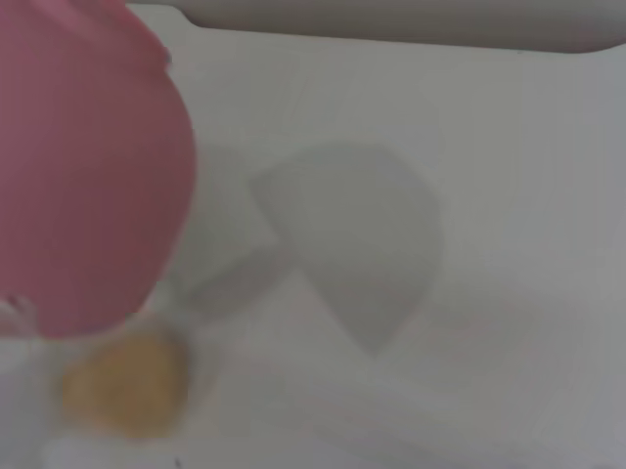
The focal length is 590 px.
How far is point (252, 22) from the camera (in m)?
0.503
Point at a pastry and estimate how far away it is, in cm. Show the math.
Pixel: (125, 382)
Opposite edges: (125, 337), (125, 437)
Size in pixels = 437 - 337 = 100 px
Actual size ≈ 5.8 cm
Distance = focal length · actual size / size in pixels = 590 · 5.8 / 100 = 34.2 cm
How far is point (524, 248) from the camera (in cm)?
30.1
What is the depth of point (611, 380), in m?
0.256
